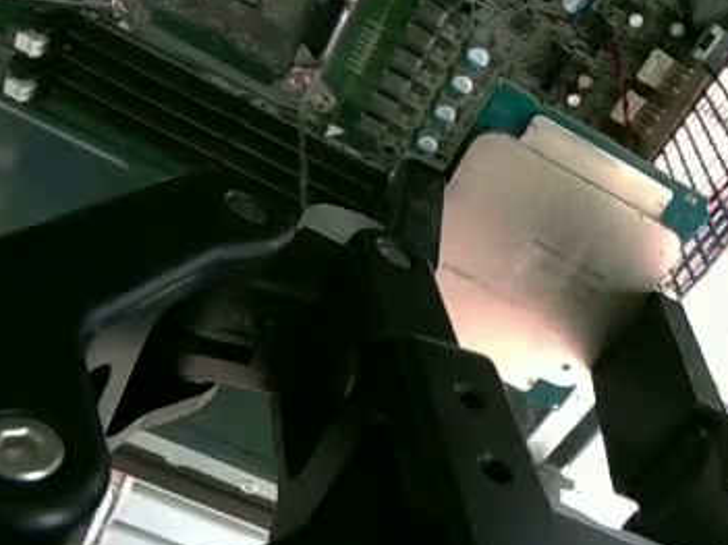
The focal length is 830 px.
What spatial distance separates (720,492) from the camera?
0.099 m

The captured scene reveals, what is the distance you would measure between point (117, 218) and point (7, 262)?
15mm

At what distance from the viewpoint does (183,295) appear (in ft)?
0.317

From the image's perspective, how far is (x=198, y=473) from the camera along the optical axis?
19.51 inches

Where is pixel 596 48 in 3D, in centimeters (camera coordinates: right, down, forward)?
(8.9, -8.6, 31.0)

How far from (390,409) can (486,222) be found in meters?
0.063

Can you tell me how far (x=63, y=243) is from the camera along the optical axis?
0.090 meters

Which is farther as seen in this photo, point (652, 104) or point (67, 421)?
point (652, 104)

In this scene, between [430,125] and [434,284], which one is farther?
[430,125]

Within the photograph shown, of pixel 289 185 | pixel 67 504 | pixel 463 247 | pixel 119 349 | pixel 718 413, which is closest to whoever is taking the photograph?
pixel 67 504

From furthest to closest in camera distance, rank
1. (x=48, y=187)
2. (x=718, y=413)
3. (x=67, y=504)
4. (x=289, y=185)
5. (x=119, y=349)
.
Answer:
(x=289, y=185) → (x=48, y=187) → (x=718, y=413) → (x=119, y=349) → (x=67, y=504)

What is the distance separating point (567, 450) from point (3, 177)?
228 mm

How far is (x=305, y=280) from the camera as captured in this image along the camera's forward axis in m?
0.109

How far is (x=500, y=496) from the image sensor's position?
0.073 m

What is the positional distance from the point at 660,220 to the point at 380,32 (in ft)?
0.684

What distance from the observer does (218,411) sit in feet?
1.547

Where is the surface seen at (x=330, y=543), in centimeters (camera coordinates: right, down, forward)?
(-0.3, 2.4, 7.2)

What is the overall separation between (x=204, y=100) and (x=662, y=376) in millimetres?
261

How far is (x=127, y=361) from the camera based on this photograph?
0.094 metres

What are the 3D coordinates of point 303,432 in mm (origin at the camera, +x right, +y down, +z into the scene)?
(-8, 21, 107)

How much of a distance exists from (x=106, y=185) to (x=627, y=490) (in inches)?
10.84

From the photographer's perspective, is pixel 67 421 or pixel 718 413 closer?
pixel 67 421

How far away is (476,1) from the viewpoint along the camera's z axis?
31.3 cm
